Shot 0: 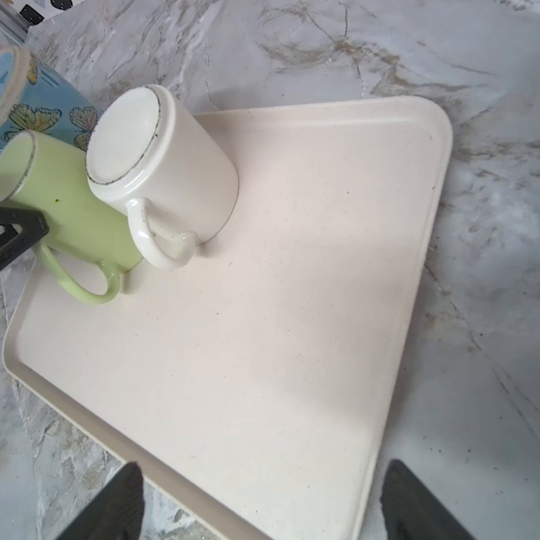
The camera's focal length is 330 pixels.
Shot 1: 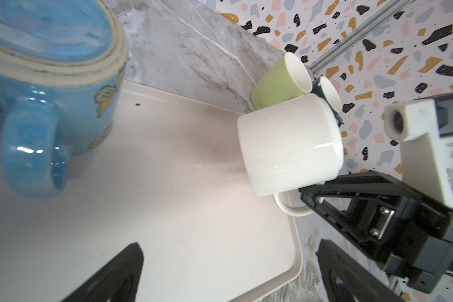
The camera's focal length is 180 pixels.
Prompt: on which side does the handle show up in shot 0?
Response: left

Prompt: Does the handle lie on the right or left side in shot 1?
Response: left

